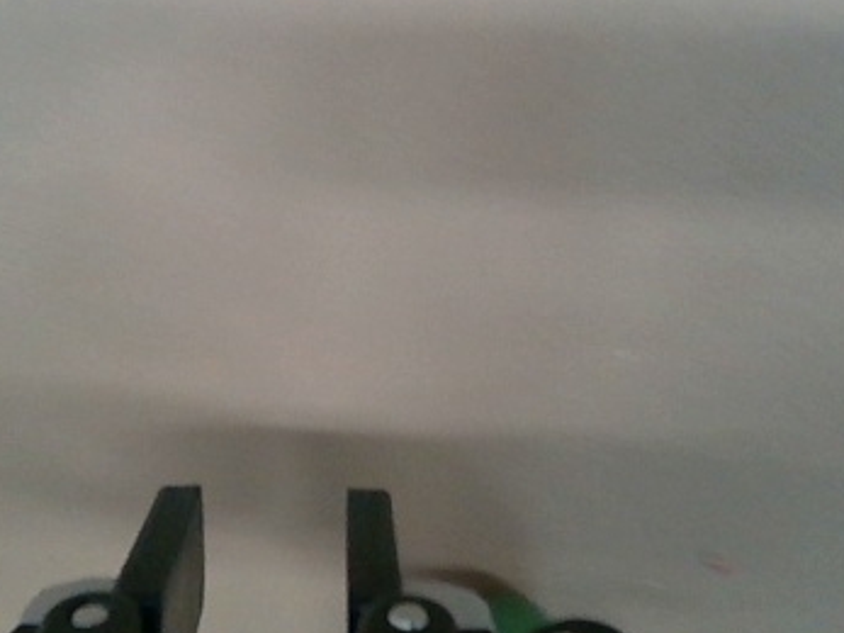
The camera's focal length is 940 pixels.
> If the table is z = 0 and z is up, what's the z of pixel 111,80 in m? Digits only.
0.000
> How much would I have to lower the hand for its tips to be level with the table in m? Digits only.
0.022
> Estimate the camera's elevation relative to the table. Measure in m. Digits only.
0.163
